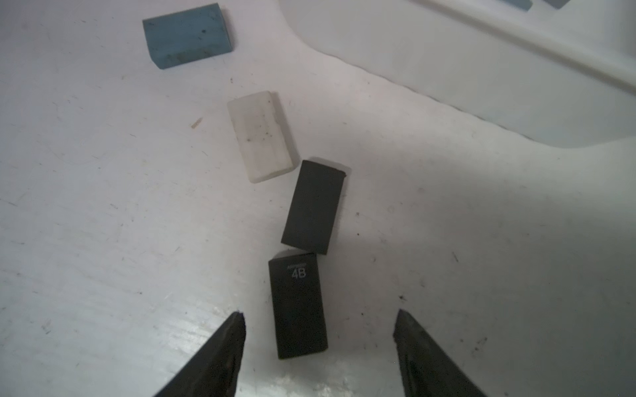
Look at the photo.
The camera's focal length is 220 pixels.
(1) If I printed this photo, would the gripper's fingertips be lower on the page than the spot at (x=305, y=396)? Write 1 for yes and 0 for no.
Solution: 0
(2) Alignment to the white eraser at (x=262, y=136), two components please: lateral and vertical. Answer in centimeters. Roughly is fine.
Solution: Left: 3 centimeters, up: 6 centimeters
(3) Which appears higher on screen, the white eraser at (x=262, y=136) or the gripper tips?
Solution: The white eraser at (x=262, y=136)
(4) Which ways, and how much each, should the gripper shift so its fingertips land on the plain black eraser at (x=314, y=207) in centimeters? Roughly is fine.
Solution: Left: 0 centimeters, up: 3 centimeters, forward: 4 centimeters
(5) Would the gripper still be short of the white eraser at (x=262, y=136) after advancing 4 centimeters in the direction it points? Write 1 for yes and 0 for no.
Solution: 1
